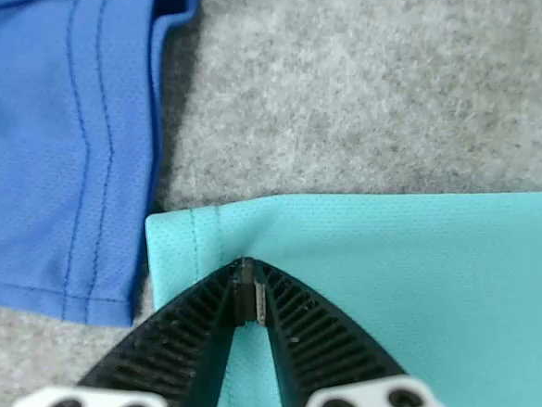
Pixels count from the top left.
What's the depth to point (x=323, y=40) (centimetres)? Just the number. 11.4
Camera-to-point (x=497, y=111) range (centimetres)? Just the number. 11.8
Which one is farther, camera-wise: point (x=127, y=258) or point (x=319, y=361)? point (x=127, y=258)
How far from point (x=533, y=21) is point (x=323, y=40) (centimetres)? Just the number. 5.7
